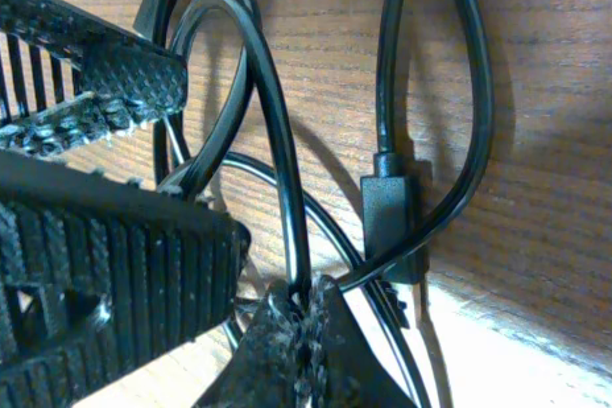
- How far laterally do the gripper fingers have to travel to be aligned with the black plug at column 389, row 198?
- right: 2.4 cm
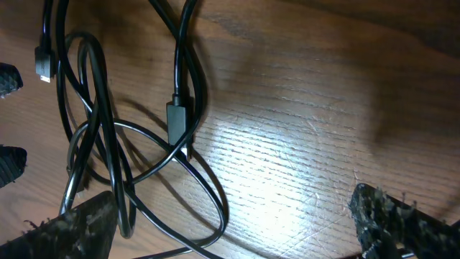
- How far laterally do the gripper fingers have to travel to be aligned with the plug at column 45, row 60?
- left: 12.8 cm
